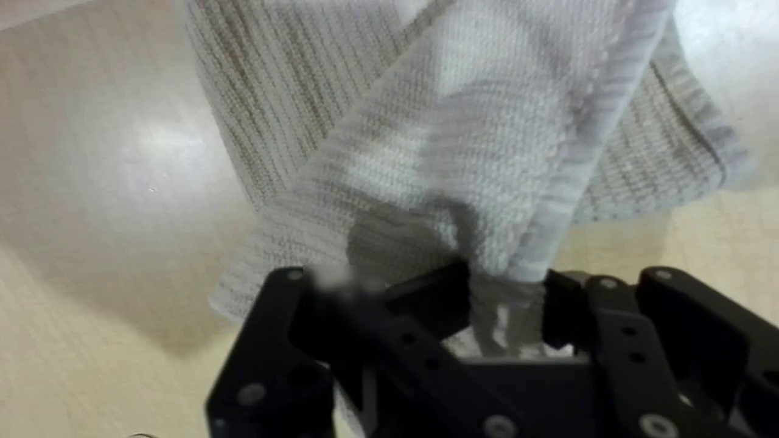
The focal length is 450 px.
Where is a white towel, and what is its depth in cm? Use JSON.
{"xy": [487, 145], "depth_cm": 14.4}
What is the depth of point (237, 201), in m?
0.25
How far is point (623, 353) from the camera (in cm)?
8.8
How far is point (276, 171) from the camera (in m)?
0.24
